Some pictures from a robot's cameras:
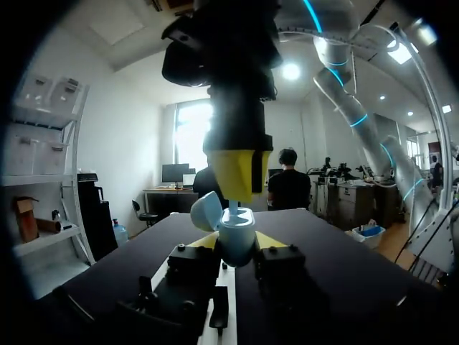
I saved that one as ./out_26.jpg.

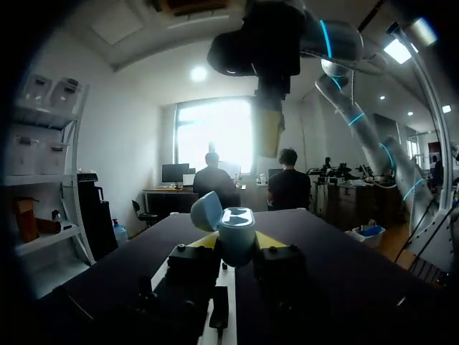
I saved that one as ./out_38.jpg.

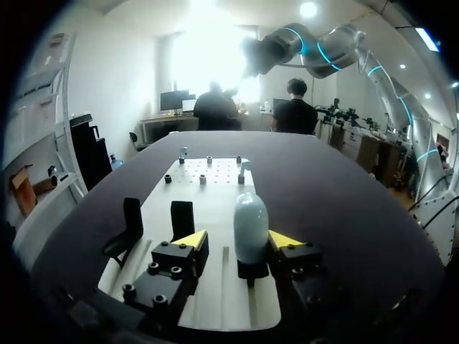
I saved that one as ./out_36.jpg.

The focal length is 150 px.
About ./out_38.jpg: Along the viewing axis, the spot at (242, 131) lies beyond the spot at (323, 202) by 0.72 m.
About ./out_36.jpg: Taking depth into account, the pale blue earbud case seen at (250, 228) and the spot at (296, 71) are 3.10 m apart.
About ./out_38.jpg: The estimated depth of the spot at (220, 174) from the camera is 1.82 m.
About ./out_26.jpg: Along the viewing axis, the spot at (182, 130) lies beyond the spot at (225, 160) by 2.78 m.
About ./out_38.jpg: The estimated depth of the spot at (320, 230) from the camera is 0.42 m.
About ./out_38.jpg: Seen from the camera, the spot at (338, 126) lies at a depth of 2.33 m.
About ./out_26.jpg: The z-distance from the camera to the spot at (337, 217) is 1.64 m.
